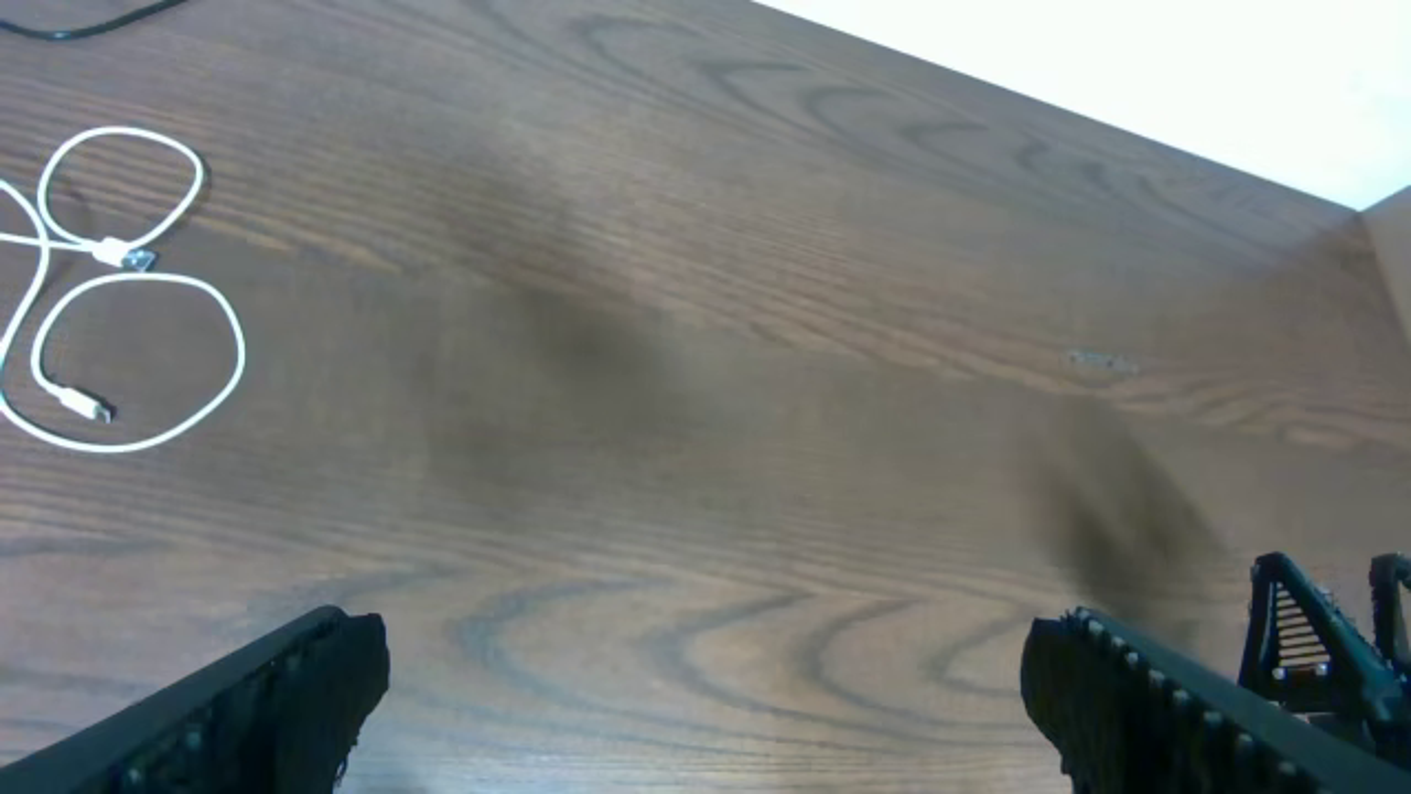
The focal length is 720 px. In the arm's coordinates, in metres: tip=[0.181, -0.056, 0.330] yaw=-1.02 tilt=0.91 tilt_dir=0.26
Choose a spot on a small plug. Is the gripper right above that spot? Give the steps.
Small plug: at (80, 404)
Where the gripper would land: (490, 686)
Error right in the picture ≈ -0.223 m
Error up in the picture ≈ 0.131 m
Picture right, in the arm's axes = (cos(yaw), sin(yaw)) = (cos(-1.02), sin(-1.02)) = (0.523, -0.852)
Picture up, in the arm's axes = (-sin(yaw), cos(yaw)) = (0.852, 0.523)
Move = error right × picture right + error up × picture up = -0.223 × (0.523, -0.852) + 0.131 × (0.852, 0.523) = (-0.005, 0.259) m
Target = tip + move = (0.181, -0.056) + (-0.005, 0.259) = (0.176, 0.203) m
Distance to move = √((-0.005)² + 0.259²) = 0.259 m
Lined up (within 0.02 m)? 0.259 ≥ 0.02, so no
